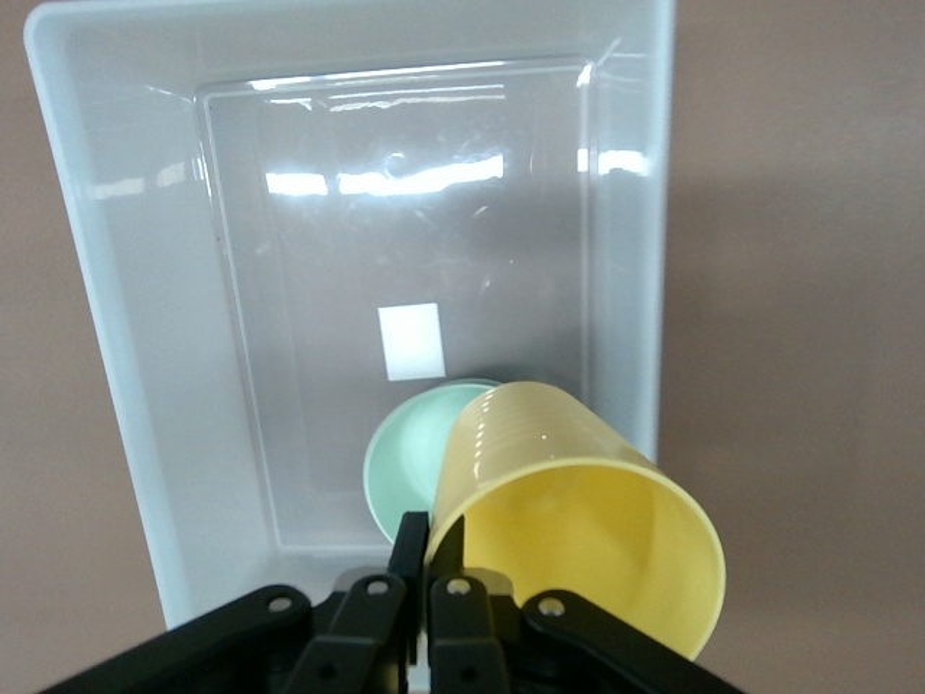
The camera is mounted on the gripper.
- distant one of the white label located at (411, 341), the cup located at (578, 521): The white label
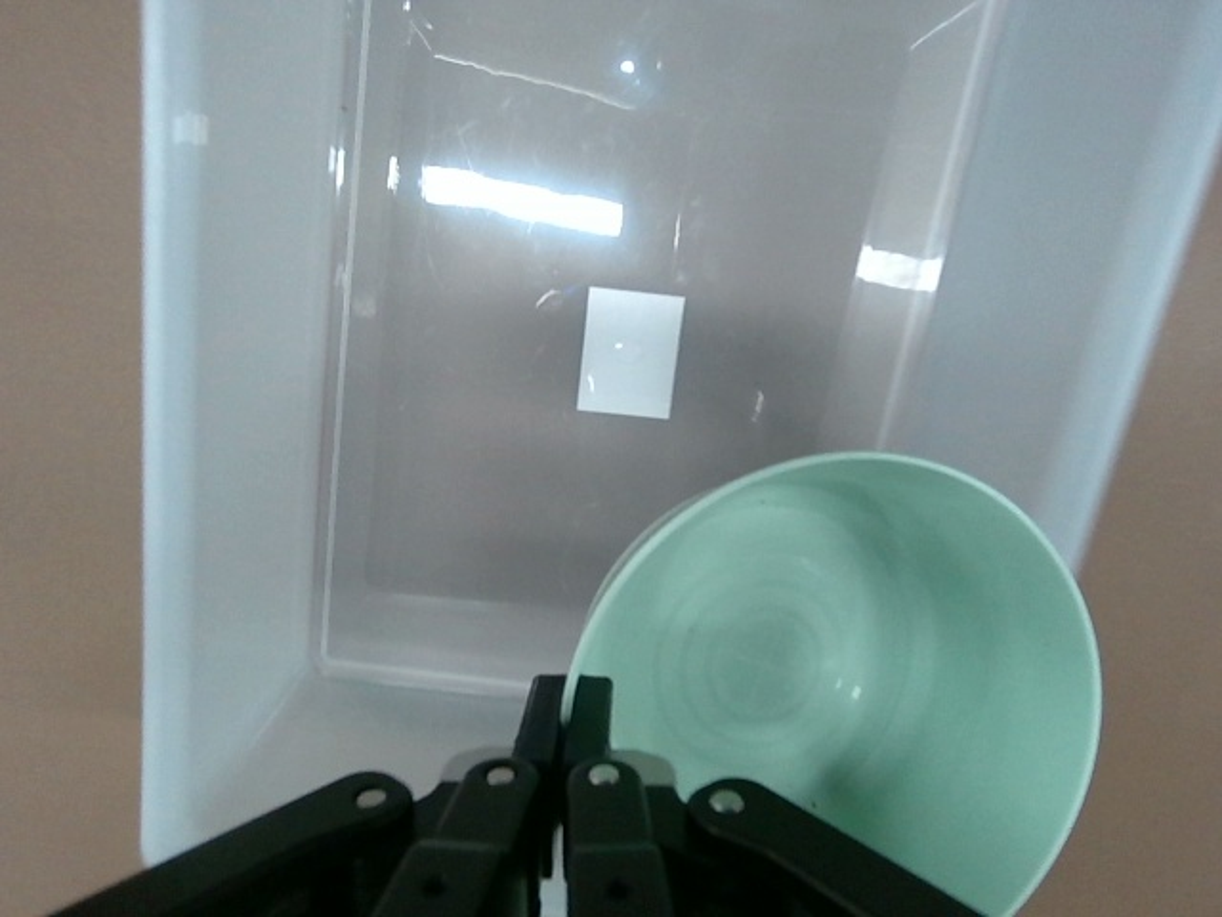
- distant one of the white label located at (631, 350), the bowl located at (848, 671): The white label
